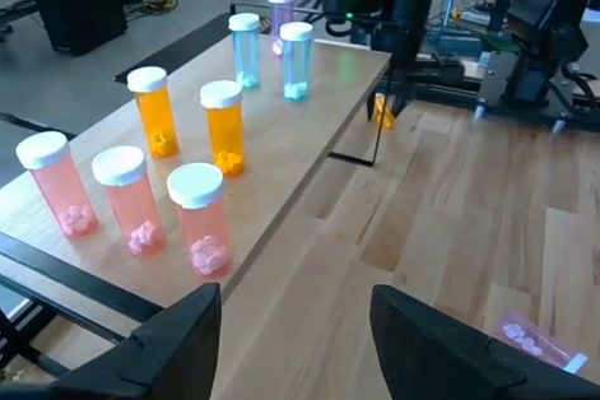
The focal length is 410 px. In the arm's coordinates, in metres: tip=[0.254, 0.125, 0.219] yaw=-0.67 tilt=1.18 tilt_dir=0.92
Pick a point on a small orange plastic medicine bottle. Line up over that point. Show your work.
Small orange plastic medicine bottle: at (149, 77)
Going straight down, the gripper lands: below the image
Gap right in the image: about -0.092 m
Gap up in the image: about 0.211 m
Image right, in the arm's axes = (cos(yaw), sin(yaw)) = (cos(-0.67), sin(-0.67)) = (0.784, -0.621)
Image up, in the arm's axes = (-sin(yaw), cos(yaw)) = (0.621, 0.784)
Move = gap right * image right + gap up * image up = -0.092 * (0.784, -0.621) + 0.211 * (0.621, 0.784) = (0.059, 0.223) m
New position = tip + move = (0.254, 0.125) + (0.059, 0.223) = (0.313, 0.348) m
Length of the move = sqrt(0.059^2 + 0.223^2) = 0.231 m
Lined up before the move (within 0.02 m)? 0.231 >= 0.02, so no
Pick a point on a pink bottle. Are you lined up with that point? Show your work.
Pink bottle: at (120, 164)
Going straight down, the gripper lands: below the image
Gap right in the image: about -0.085 m
Gap up in the image: about 0.107 m
Image right, in the arm's axes = (cos(yaw), sin(yaw)) = (cos(-0.67), sin(-0.67)) = (0.784, -0.621)
Image up, in the arm's axes = (-sin(yaw), cos(yaw)) = (0.621, 0.784)
Move = gap right * image right + gap up * image up = -0.085 * (0.784, -0.621) + 0.107 * (0.621, 0.784) = (0.000, 0.137) m
New position = tip + move = (0.254, 0.125) + (0.000, 0.137) = (0.254, 0.262) m
Length of the move = sqrt(0.000^2 + 0.137^2) = 0.137 m
Lined up (within 0.02 m)? 0.137 >= 0.02, so no
